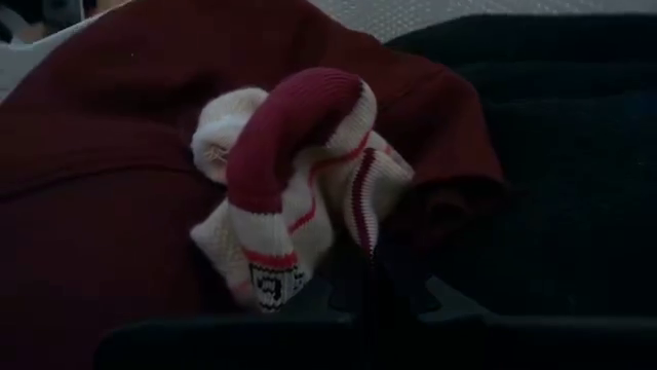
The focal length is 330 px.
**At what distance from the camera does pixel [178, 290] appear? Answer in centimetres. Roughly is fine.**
10

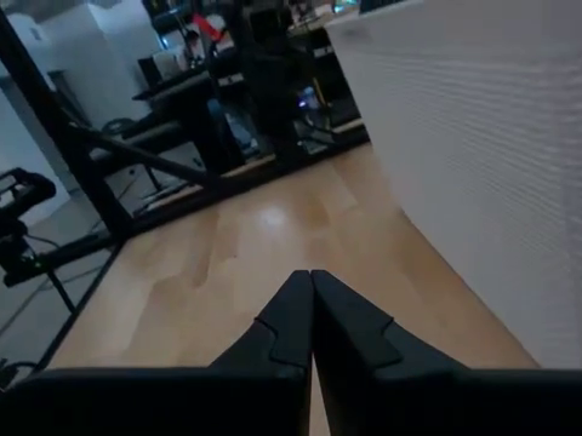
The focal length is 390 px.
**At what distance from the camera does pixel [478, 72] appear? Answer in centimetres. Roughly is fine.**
15

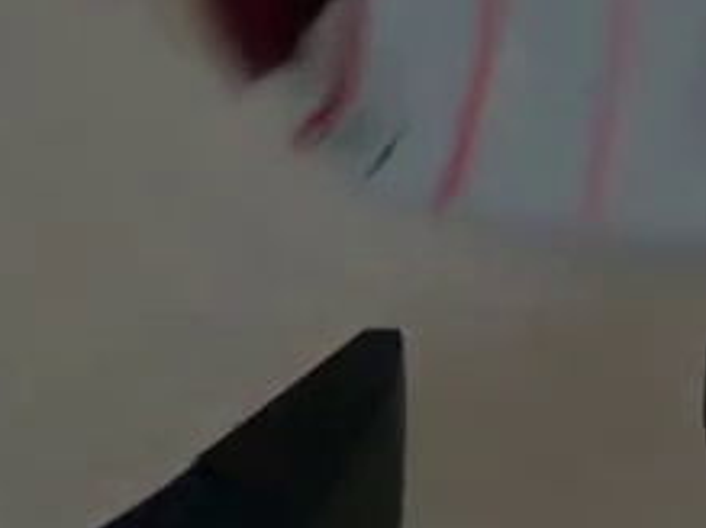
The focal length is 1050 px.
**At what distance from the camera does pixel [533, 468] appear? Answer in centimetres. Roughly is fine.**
16

